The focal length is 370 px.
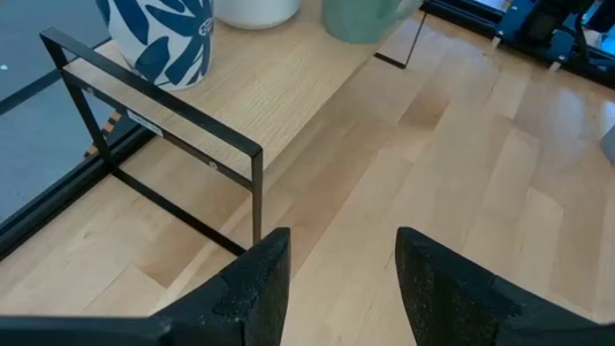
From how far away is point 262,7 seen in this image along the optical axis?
34.9 centimetres

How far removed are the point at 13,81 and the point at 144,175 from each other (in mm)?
1690

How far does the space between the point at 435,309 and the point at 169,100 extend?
231mm

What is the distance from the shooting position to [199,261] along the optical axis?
0.378 m

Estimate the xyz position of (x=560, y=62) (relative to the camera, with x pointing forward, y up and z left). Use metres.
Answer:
(0.639, 0.191, -0.436)

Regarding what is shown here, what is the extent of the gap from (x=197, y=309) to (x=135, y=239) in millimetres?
364

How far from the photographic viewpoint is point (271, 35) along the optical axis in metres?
0.369

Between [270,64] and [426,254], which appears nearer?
[426,254]

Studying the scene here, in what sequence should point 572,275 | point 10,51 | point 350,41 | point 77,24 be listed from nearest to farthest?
point 350,41 < point 572,275 < point 10,51 < point 77,24

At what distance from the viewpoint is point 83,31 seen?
1880mm

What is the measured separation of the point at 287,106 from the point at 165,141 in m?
0.219

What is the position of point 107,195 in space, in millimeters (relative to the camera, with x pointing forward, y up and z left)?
(410, -25, 221)

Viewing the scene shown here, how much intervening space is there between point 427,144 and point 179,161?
1.074 feet

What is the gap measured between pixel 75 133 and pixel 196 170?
1.351 metres

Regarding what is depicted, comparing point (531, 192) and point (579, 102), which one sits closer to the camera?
point (531, 192)

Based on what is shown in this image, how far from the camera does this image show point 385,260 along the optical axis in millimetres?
402

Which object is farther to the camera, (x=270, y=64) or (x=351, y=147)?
(x=351, y=147)

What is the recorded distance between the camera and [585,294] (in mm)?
404

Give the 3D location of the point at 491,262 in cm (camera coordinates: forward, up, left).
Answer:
(41.4, -10.1, -20.5)

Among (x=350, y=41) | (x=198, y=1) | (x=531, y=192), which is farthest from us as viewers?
(x=531, y=192)

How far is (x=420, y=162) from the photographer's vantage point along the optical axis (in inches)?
19.32

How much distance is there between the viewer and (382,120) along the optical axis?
531mm

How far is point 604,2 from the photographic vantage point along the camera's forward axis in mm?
994
